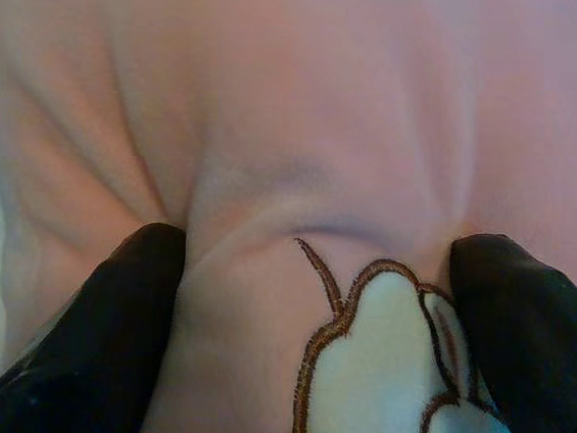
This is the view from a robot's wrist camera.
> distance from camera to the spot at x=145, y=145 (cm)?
I'd estimate 9.3 cm.
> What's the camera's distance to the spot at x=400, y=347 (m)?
0.079 m, roughly.
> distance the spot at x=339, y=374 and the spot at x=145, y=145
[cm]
Around 6.3 cm.
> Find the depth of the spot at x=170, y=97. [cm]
Looks like 8.6 cm.
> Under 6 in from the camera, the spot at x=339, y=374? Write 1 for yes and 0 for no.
1
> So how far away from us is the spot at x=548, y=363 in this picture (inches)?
Maybe 2.5 in.
